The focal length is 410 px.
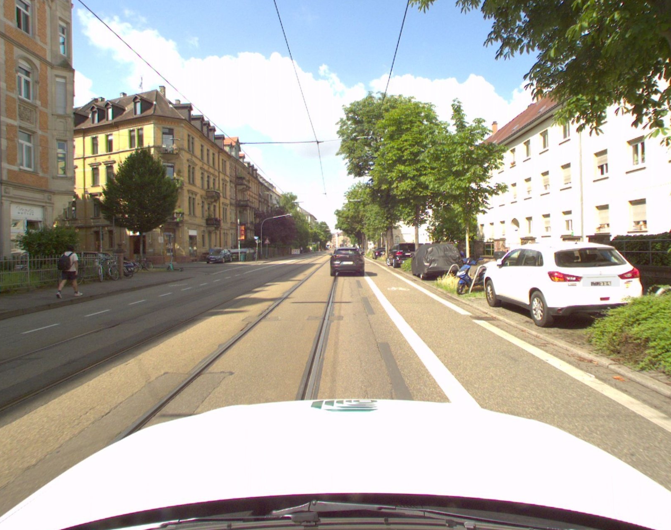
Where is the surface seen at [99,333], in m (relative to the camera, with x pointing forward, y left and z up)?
(7.79, 4.45, -1.27)

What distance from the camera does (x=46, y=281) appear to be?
633 inches

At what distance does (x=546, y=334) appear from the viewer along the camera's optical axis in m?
7.23

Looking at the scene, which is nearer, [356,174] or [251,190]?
[356,174]

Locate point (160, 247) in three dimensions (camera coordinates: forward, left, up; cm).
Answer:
(4316, 1844, 183)

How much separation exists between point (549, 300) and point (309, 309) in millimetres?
5252

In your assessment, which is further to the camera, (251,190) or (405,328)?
(251,190)

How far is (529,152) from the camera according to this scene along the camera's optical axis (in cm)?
3155

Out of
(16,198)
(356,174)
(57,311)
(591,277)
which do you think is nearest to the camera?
(591,277)

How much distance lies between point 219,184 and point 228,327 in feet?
173

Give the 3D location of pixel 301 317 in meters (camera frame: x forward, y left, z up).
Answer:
(8.95, 0.72, -1.11)

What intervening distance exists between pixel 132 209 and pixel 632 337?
2913cm

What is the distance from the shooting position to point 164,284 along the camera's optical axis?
19.6 meters

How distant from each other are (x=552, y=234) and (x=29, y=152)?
3299 centimetres

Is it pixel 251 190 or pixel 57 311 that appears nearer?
pixel 57 311

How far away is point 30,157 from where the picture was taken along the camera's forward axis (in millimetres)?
22871

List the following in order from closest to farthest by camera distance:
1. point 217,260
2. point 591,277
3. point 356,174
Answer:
point 591,277 < point 356,174 < point 217,260

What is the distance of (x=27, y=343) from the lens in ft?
23.4

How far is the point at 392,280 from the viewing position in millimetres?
18780

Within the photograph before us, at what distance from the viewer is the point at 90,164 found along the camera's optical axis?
46.2 m

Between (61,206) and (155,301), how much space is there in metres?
17.3

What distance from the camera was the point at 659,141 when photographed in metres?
5.38

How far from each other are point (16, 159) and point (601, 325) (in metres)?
26.9
